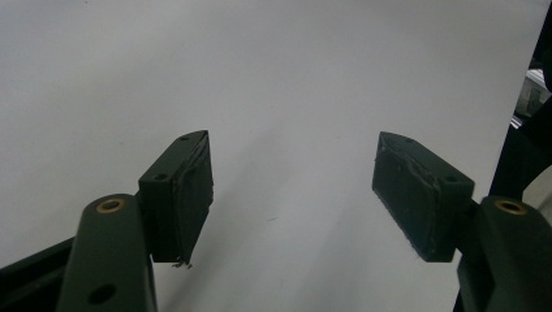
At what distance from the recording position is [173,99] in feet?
0.524

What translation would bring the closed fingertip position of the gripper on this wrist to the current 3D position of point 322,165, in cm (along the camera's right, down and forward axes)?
(2.2, 1.0, 5.9)

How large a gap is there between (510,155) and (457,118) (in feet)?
0.803

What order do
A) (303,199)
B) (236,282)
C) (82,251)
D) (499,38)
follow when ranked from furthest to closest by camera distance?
(499,38) > (303,199) > (236,282) > (82,251)

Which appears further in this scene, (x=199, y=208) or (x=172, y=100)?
(x=172, y=100)

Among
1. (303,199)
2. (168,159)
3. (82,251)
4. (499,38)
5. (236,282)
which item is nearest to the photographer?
(82,251)

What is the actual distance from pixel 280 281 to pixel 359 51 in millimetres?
170

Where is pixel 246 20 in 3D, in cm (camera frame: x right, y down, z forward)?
(-2.1, -9.5, 19.7)

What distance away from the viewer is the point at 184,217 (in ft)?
0.273

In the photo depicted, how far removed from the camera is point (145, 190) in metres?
0.076

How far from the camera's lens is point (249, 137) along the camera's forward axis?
0.162 metres

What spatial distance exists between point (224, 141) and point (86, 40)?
0.099 meters

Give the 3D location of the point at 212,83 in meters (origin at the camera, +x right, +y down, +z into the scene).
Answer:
(-0.038, -0.044, 0.170)

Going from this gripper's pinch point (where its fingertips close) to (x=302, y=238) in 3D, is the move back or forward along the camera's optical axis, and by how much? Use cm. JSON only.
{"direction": "forward", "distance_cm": 4.0}

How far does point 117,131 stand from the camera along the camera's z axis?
0.476 ft

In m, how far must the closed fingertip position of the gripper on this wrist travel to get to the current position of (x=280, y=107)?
0.072

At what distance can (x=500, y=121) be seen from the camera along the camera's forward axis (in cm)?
22.2

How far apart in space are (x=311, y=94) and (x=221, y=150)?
0.234 ft

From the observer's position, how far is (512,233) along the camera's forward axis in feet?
0.197

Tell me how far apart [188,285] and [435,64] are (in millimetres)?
238

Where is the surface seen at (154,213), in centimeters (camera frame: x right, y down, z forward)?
(-3.3, 1.6, 7.7)

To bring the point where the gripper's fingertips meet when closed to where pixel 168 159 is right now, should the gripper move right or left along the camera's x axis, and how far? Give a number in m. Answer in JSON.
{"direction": "left", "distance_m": 0.038}

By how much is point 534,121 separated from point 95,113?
1.784ft

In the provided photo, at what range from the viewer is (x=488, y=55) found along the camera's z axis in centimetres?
25.2

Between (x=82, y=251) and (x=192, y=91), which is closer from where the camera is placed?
(x=82, y=251)

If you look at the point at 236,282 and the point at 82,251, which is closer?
the point at 82,251

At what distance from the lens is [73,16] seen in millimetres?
164
